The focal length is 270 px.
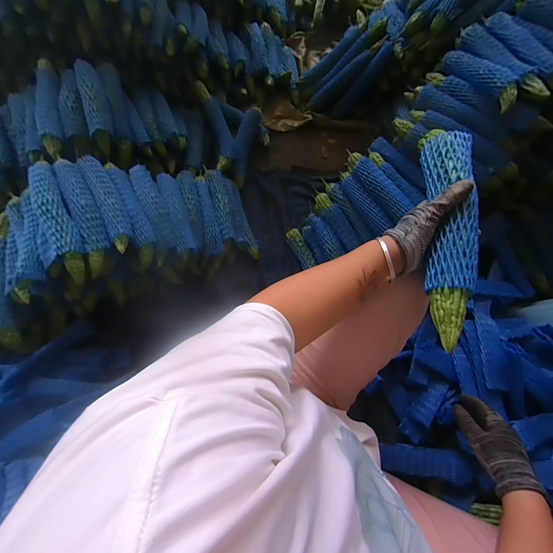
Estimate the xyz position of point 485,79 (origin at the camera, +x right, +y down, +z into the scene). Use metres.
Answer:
(0.497, -0.469, 0.645)

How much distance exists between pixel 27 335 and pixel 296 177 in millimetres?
885

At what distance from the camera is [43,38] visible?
0.75 metres

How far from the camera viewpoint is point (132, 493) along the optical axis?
0.343 feet

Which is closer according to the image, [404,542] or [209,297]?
[404,542]

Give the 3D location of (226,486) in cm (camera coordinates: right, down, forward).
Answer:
(-2.2, 9.1, 11.8)

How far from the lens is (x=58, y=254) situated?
531 millimetres

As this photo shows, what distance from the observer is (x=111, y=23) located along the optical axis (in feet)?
2.49

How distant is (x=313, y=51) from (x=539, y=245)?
1098 mm

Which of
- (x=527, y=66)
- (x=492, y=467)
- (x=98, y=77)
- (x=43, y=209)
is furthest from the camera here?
(x=98, y=77)

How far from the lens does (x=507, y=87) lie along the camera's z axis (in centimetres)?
60.1

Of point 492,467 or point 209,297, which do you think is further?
point 209,297

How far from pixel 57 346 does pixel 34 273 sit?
23.8 centimetres

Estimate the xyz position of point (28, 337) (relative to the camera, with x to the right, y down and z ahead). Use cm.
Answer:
(-62.1, 15.3, 67.8)

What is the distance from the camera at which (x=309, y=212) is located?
2.891ft

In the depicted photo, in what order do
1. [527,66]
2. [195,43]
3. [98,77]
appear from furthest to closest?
[195,43]
[98,77]
[527,66]

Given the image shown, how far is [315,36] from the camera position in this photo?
1.15 m

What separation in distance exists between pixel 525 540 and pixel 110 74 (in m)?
1.24

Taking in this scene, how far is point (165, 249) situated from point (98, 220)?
0.485ft

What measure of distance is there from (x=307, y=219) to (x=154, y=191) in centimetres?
44.1

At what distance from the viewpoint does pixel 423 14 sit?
0.76 metres

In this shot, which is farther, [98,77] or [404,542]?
[98,77]

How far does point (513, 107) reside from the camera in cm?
60.7
